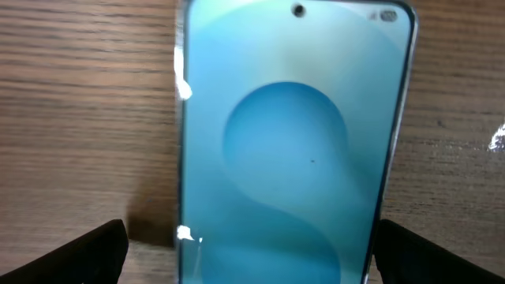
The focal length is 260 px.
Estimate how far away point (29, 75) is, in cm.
9.2
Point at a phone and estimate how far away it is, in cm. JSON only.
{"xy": [297, 64], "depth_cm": 8.1}
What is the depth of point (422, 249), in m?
0.070
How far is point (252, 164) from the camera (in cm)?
8.8
